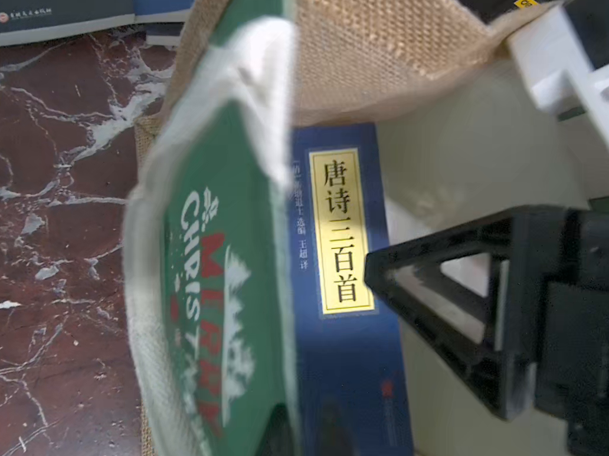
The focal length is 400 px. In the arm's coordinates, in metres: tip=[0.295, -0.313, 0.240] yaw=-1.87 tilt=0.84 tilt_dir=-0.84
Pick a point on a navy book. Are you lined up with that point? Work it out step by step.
Navy book: at (341, 222)
Where the gripper would land if lowered straight down: (147, 335)
Gap right in the picture ≈ 0.088 m
Gap up in the picture ≈ 0.066 m
Picture right, in the arm's axes = (cos(yaw), sin(yaw)) = (cos(-1.87), sin(-1.87)) = (-0.295, -0.956)
Picture up, in the arm's axes = (-sin(yaw), cos(yaw)) = (0.956, -0.295)
Move = gap right · picture right + gap up · picture up = 0.088 · (-0.295, -0.956) + 0.066 · (0.956, -0.295) = (0.037, -0.104) m
New position = tip + move = (0.295, -0.313) + (0.037, -0.104) = (0.332, -0.417) m
Length of the move = √(0.037² + (-0.104)²) = 0.110 m
Lined up (within 0.02 m)? 0.110 ≥ 0.02, so no
